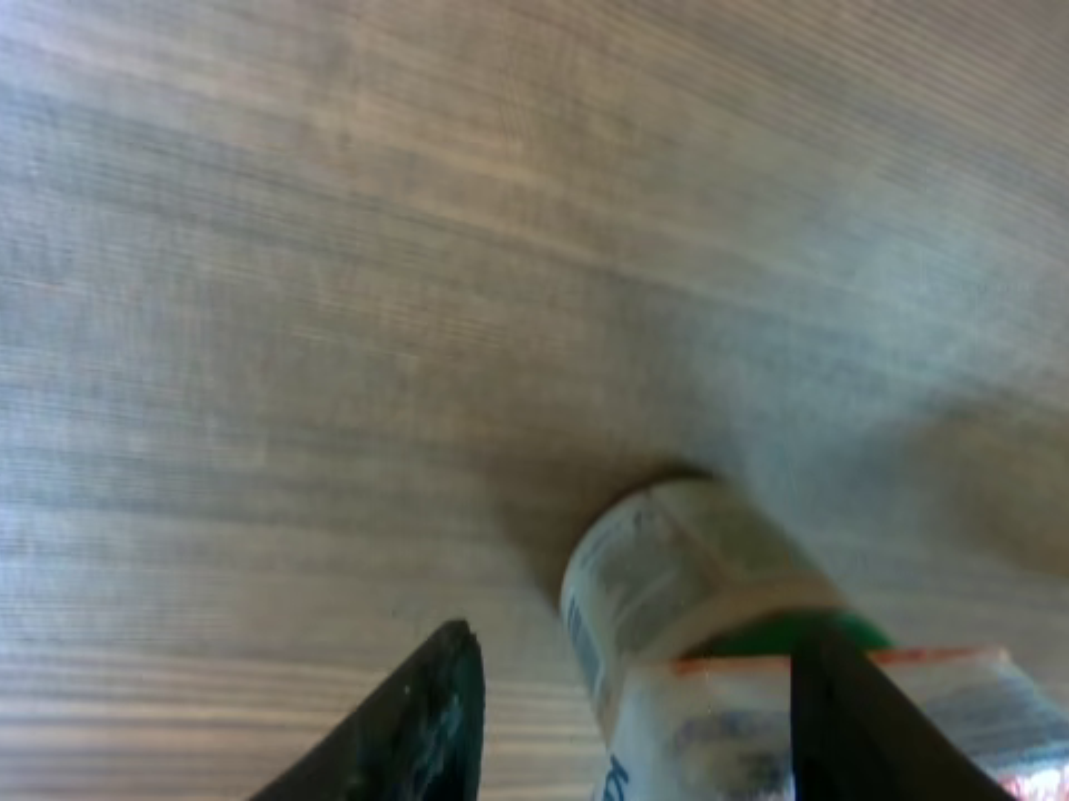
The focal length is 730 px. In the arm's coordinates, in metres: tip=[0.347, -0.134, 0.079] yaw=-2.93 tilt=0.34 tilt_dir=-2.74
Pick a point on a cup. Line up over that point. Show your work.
Cup: at (675, 612)
Where the gripper would land: (512, 402)
Offset right in the image: about 0.024 m
Offset up in the image: about -0.032 m
Image right, in the arm's axes = (cos(yaw), sin(yaw)) = (cos(-2.93), sin(-2.93)) = (-0.978, -0.210)
Image up, in the arm's axes = (-sin(yaw), cos(yaw)) = (0.210, -0.978)
Move = offset right * image right + offset up * image up = 0.024 * (-0.978, -0.210) + (-0.032) * (0.210, -0.978) = (-0.030, 0.026) m
Target = tip + move = (0.347, -0.134) + (-0.030, 0.026) = (0.317, -0.108) m
Distance to move = sqrt((-0.030)^2 + 0.026^2) = 0.040 m
Lined up before moving (within 0.02 m)? 0.040 >= 0.02, so no
